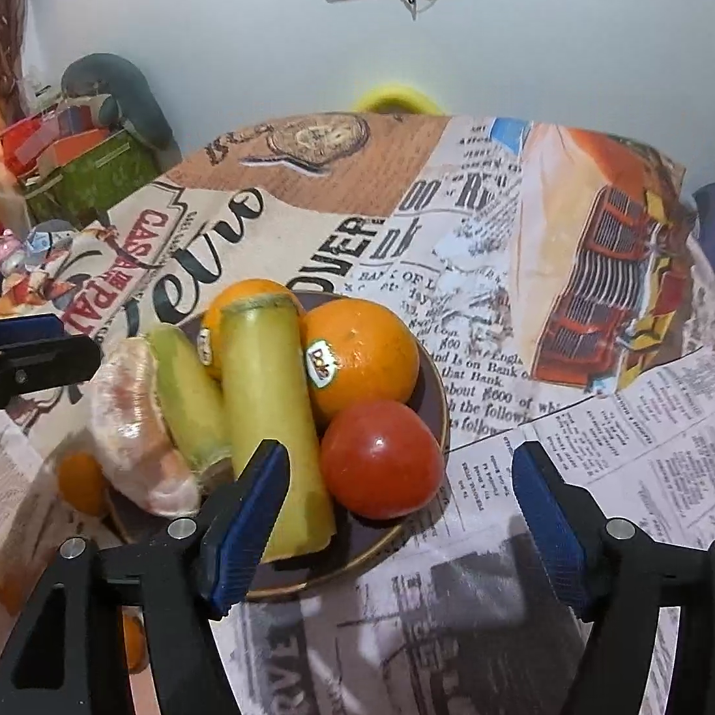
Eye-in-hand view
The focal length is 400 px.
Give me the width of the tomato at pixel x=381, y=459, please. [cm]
4.6
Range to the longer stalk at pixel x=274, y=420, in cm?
14.9
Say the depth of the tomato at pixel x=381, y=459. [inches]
5.6
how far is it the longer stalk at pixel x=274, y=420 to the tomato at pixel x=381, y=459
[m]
0.044
